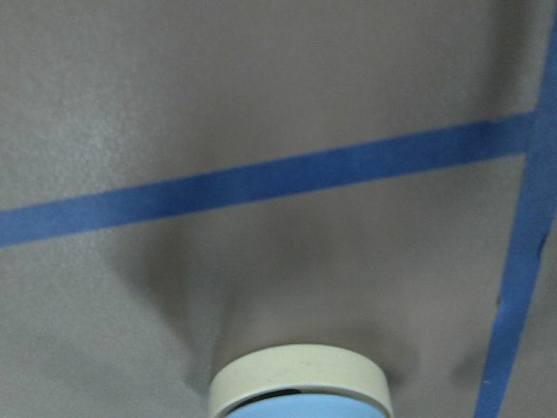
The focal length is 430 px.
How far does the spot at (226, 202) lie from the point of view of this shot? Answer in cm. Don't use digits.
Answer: Eleven centimetres.
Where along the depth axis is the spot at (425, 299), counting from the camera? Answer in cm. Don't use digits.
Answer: Thirteen centimetres.
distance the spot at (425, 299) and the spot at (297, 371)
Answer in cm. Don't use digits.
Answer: Five centimetres.
